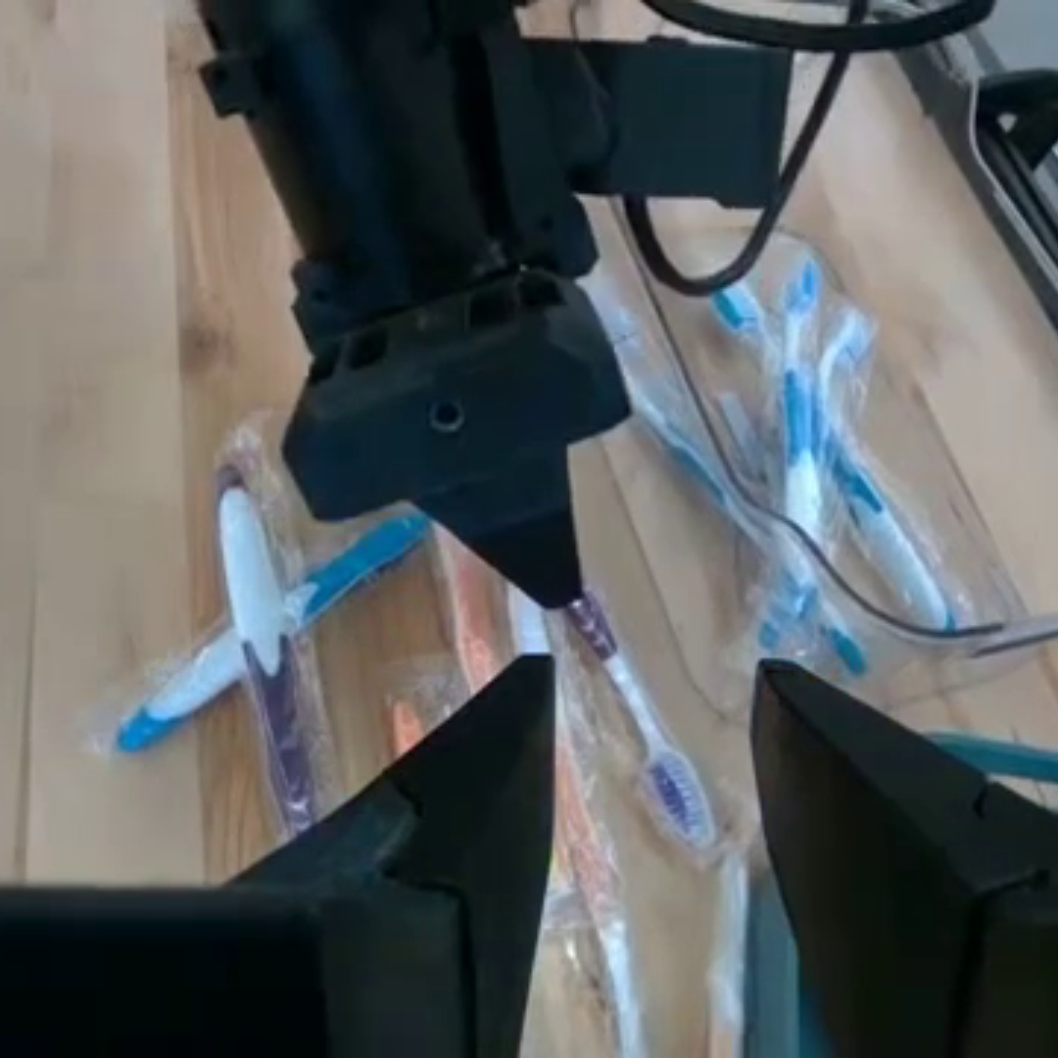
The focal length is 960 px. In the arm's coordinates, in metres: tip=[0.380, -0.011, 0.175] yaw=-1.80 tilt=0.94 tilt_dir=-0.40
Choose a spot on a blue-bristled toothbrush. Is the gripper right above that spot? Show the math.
Blue-bristled toothbrush: pixel (204, 677)
Spot straight below the gripper: (449, 953)
Gap right in the image ≈ -0.078 m
Gap up in the image ≈ 0.071 m
Image right, in the arm's axes = (cos(yaw), sin(yaw)) = (cos(-1.80), sin(-1.80)) = (-0.227, -0.974)
Image up, in the arm's axes = (-sin(yaw), cos(yaw)) = (0.974, -0.227)
Move = gap right * image right + gap up * image up = -0.078 * (-0.227, -0.974) + 0.071 * (0.974, -0.227) = (0.087, 0.060) m
Target = tip + move = (0.380, -0.011) + (0.087, 0.060) = (0.467, 0.049) m
Length of the move = sqrt(0.087^2 + 0.060^2) = 0.106 m
Lined up (within 0.02 m)? 0.106 >= 0.02, so no
